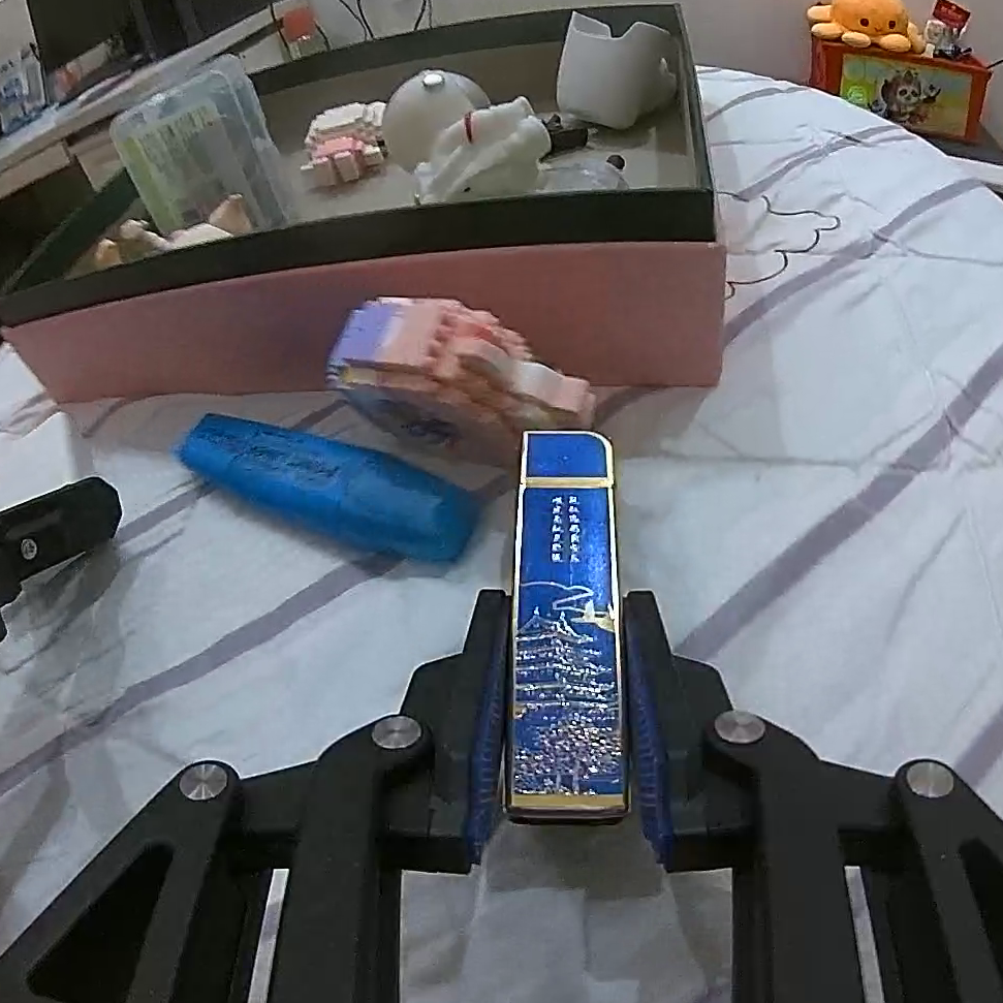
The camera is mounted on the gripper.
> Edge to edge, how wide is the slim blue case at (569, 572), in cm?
1.8 centimeters
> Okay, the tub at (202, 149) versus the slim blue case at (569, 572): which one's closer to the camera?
the slim blue case
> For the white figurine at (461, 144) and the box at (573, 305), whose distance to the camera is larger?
the white figurine
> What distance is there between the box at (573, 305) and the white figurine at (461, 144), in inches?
3.5 inches
